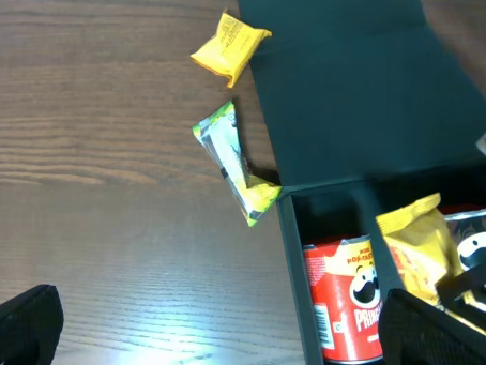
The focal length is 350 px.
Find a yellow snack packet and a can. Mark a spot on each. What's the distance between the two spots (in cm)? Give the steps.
Yellow snack packet: pixel (223, 55), depth ~ 37.1 cm
Can: pixel (339, 260), depth ~ 29.4 cm
Offset in the image plane ~ 22.5 cm
Depth offset = 37.1 - 29.4 = 7.7 cm
Distance = sqrt(offset in the image plane**2 + depth offset**2) = sqrt(22.5**2 + 7.7**2) = 23.8 cm
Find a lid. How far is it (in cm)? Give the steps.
Location: (378, 110)
Edges: (260, 96), (454, 59)
Apparent size = sqrt((454 - 260)**2 + (96 - 59)**2) = 197 px
Real size ~ 19.4 cm
Depth = focal length * real size / apparent size = 350 * 19.4 / 197 = 34.5 cm
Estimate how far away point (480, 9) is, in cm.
37.9
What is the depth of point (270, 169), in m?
0.38
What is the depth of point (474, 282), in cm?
19.1
